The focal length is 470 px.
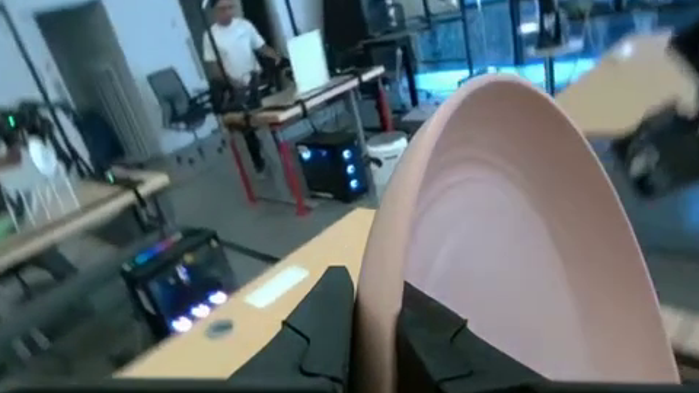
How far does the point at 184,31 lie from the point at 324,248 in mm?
5068

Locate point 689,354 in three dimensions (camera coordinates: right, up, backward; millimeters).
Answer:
(527, -246, -760)

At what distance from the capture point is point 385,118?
4.200 meters

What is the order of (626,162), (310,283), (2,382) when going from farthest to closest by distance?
(2,382)
(310,283)
(626,162)

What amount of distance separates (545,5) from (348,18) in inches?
67.49

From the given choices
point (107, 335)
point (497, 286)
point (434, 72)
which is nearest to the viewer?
point (497, 286)

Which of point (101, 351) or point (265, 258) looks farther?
point (265, 258)

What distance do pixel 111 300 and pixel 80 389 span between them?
2.703 meters

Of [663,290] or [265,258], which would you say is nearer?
[663,290]

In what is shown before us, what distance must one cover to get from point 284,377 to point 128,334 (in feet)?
8.942

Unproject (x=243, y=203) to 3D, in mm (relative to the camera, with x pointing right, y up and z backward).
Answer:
(-927, -59, -4056)

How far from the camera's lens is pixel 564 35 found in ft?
12.218

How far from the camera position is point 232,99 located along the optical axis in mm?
3730

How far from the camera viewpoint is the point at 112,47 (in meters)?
5.206

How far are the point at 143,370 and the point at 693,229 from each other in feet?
8.584

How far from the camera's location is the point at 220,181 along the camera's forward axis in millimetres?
4790

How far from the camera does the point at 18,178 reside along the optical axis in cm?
234.4

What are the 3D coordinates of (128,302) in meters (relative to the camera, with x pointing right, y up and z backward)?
(-1.169, -0.559, -2.392)

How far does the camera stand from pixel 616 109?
2063 mm

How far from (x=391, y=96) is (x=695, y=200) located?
2.654 meters

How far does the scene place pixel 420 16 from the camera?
4.851 metres

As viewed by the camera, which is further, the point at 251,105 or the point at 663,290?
the point at 251,105

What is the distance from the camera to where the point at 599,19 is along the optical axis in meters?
3.738
